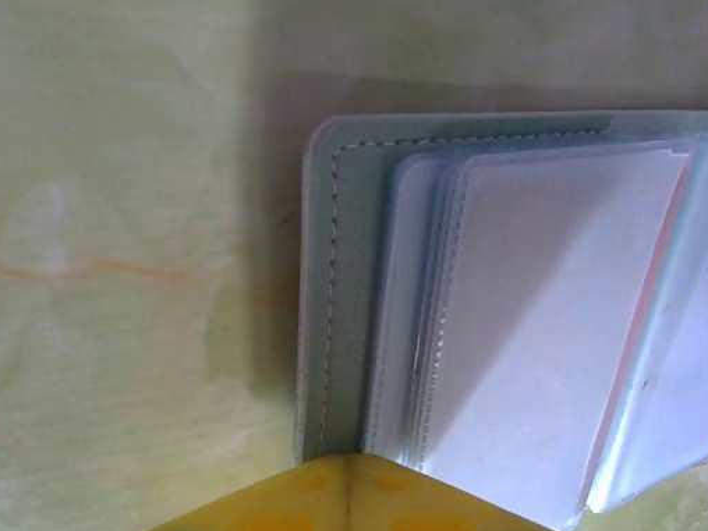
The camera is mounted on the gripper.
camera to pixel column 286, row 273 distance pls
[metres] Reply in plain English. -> It's 0.080 m away.
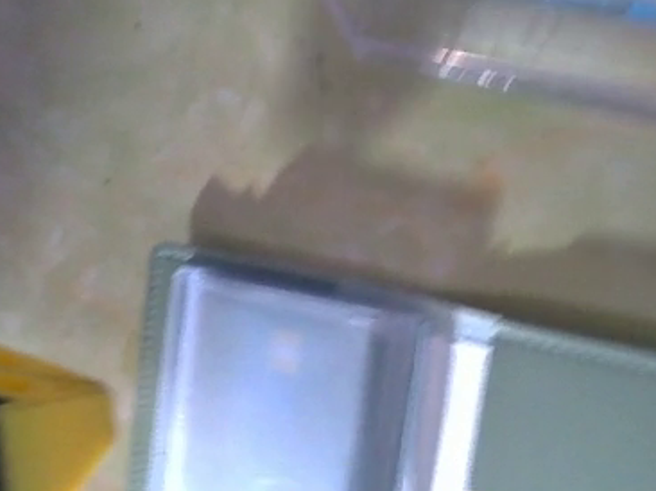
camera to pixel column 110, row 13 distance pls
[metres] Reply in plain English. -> It's 0.217 m away.
